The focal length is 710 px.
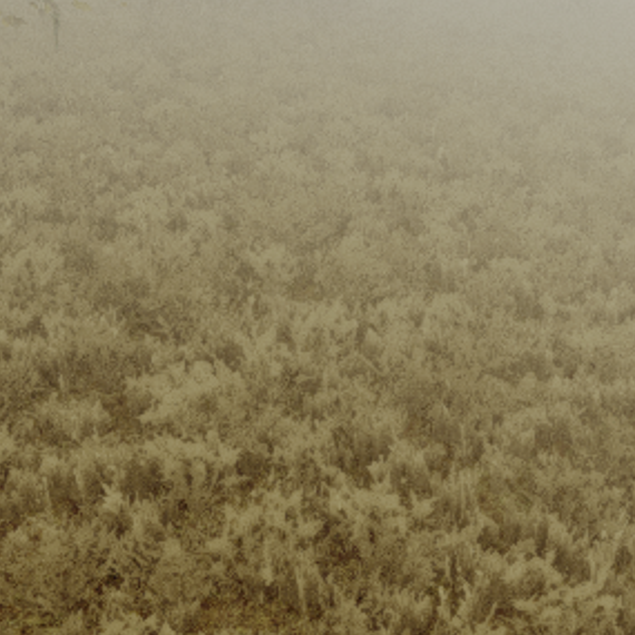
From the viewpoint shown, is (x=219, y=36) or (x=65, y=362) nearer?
(x=65, y=362)

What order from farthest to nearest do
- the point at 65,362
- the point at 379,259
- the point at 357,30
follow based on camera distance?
the point at 357,30
the point at 379,259
the point at 65,362

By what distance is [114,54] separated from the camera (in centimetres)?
1404

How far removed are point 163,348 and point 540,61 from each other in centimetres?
1367

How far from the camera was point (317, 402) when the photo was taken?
5.81m

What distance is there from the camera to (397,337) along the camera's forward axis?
6184mm

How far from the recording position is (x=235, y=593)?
4.72 m

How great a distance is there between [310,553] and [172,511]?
1041mm

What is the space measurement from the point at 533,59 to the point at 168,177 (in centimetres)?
1091

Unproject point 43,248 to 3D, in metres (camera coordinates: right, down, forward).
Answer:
(-2.46, -0.70, 7.23)

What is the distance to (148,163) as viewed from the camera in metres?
10.3

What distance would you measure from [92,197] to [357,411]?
219 inches

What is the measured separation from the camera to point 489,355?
5919mm

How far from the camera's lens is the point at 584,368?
6262mm

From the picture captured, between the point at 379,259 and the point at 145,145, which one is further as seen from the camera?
the point at 145,145

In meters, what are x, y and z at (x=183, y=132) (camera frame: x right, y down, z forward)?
(-1.86, -2.69, 10.52)

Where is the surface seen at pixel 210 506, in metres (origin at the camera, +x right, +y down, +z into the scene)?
(-0.65, 1.22, 5.27)

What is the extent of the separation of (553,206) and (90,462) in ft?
21.6

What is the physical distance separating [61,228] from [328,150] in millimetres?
4162

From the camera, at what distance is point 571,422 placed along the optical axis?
18.3ft

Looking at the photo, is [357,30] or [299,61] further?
[357,30]

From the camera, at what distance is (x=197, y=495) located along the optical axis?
5128 mm

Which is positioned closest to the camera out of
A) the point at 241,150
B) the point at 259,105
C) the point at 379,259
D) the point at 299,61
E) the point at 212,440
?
the point at 212,440
